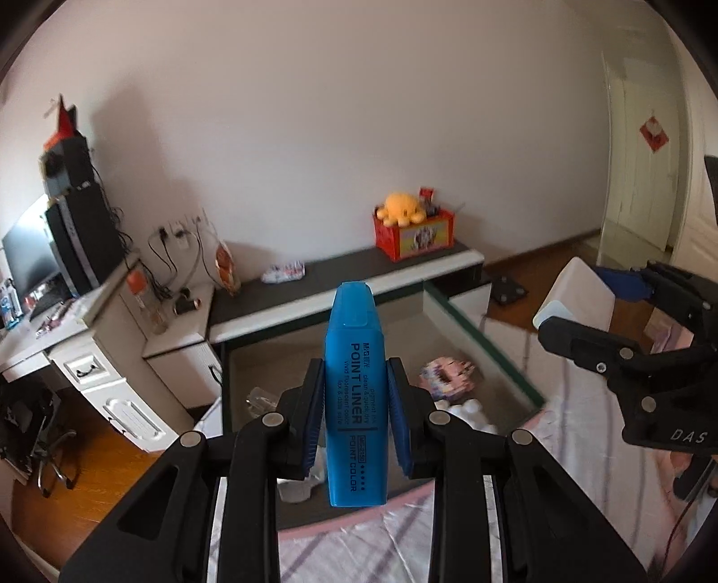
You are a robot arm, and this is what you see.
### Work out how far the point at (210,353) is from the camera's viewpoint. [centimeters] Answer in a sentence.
The camera sees the point at (210,353) at a depth of 90.3 cm.

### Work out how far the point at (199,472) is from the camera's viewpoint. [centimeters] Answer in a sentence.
The camera sees the point at (199,472) at a depth of 5.3 cm.

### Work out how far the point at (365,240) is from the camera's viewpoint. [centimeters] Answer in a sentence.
The camera sees the point at (365,240) at a depth of 132.3 cm.

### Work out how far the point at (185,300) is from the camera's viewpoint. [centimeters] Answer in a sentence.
The camera sees the point at (185,300) at a depth of 101.5 cm.

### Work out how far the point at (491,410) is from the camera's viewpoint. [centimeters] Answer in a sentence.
The camera sees the point at (491,410) at a depth of 24.5 cm.

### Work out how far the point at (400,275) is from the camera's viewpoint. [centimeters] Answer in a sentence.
The camera sees the point at (400,275) at a depth of 108.8 cm.

